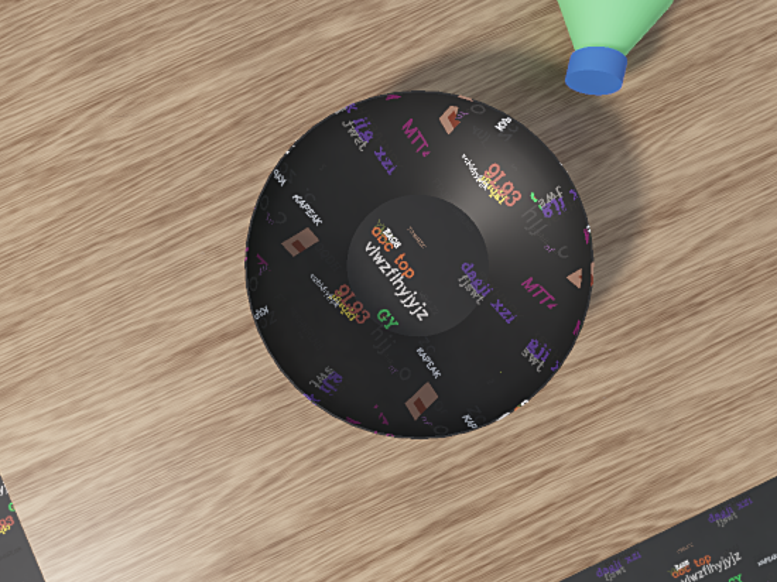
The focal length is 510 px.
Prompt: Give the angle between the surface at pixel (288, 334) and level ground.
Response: roughly 49 deg

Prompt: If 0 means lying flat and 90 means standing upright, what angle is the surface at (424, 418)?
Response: roughly 52 deg

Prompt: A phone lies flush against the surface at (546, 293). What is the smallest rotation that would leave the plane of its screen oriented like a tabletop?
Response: roughly 43 deg

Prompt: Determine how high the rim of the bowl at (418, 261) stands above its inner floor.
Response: roughly 44 millimetres

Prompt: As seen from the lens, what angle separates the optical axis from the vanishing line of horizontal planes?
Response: roughly 87 deg

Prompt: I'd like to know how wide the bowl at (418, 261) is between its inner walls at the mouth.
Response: roughly 175 millimetres

